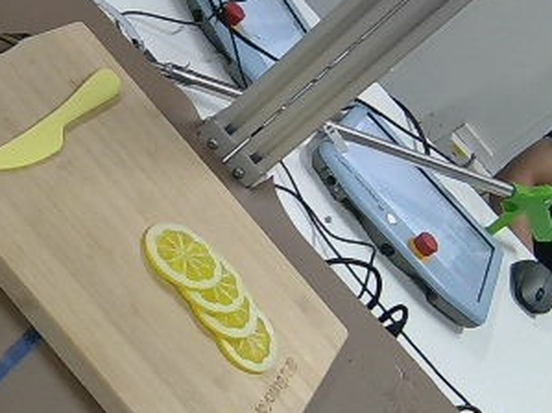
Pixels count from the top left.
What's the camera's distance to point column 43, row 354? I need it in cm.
About 47.6 centimetres
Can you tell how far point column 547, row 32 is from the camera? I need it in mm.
About 2454 millimetres
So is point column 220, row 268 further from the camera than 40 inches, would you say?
No
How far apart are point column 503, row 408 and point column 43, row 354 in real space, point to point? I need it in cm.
About 72.0 centimetres
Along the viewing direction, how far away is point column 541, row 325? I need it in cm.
About 128.4 centimetres
